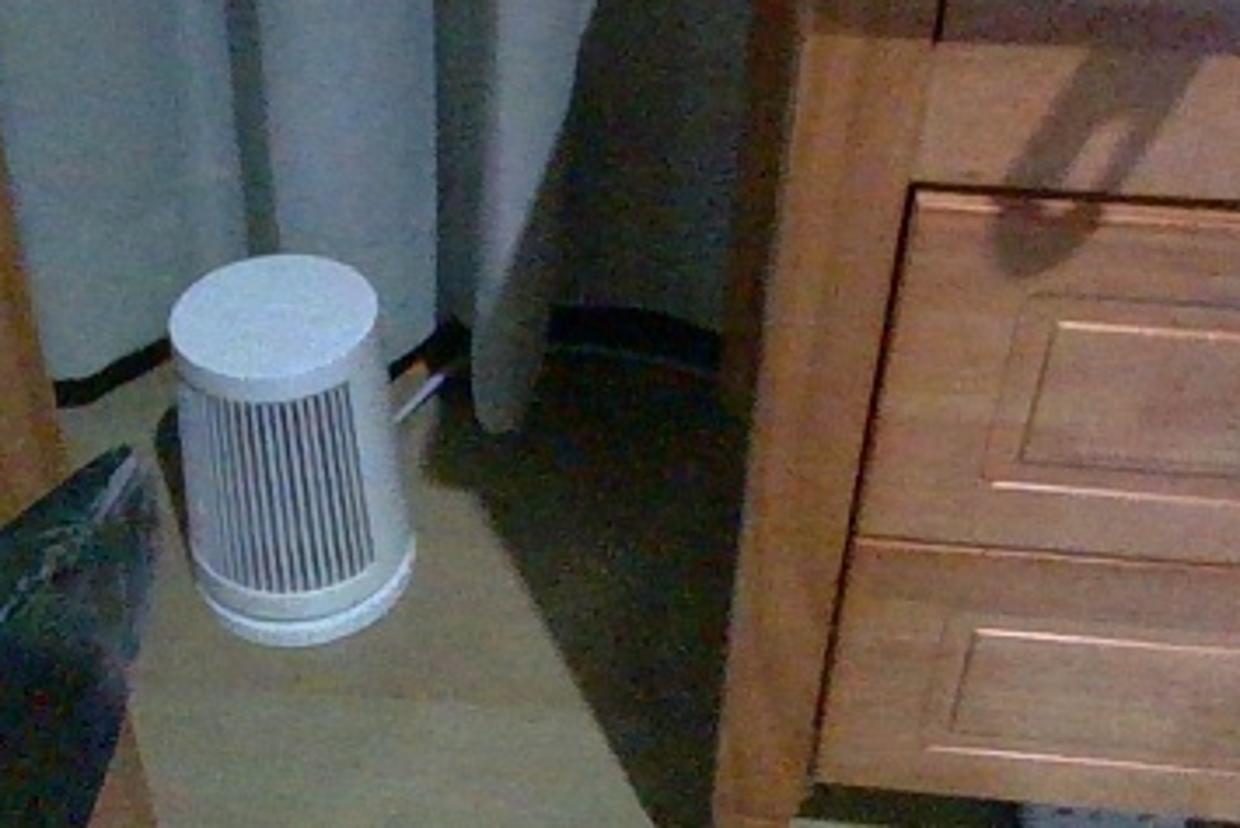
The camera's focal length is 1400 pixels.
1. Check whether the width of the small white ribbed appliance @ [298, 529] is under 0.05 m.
no
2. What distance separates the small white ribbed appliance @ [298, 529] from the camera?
about 30.2 in
